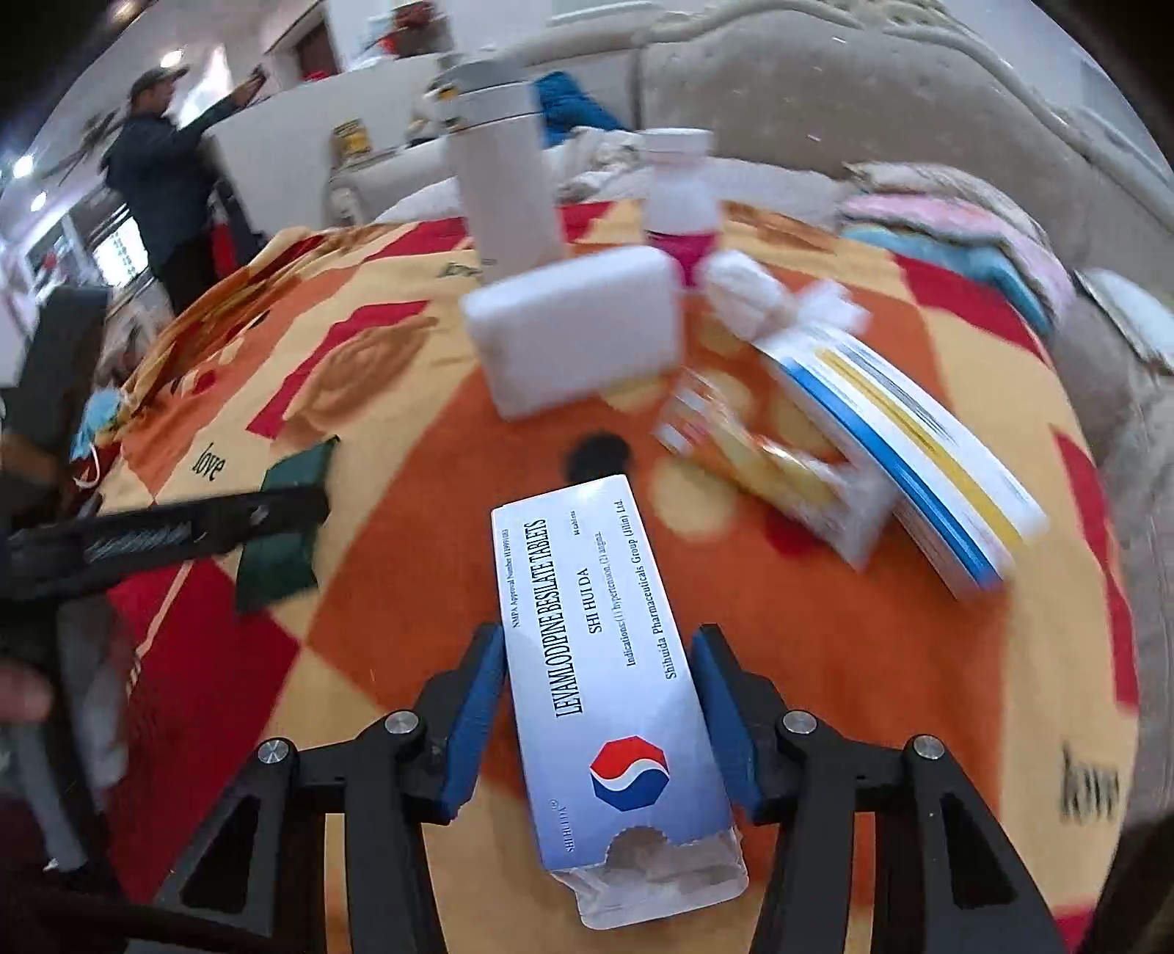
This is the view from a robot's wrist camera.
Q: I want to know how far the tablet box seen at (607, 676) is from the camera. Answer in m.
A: Approximately 0.103 metres.
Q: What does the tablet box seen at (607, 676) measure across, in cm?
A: Somewhere near 4.3 centimetres.
